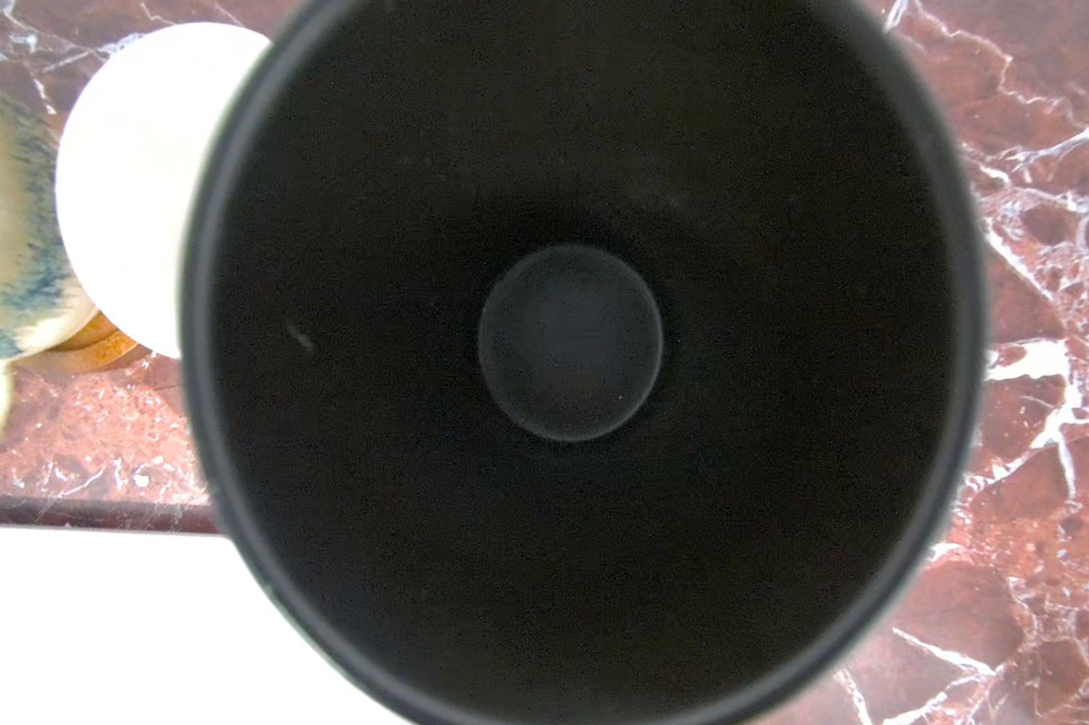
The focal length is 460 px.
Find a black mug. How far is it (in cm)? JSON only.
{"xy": [594, 438], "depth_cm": 15.0}
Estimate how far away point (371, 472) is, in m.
0.078
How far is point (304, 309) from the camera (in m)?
0.068
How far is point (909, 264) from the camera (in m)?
0.056
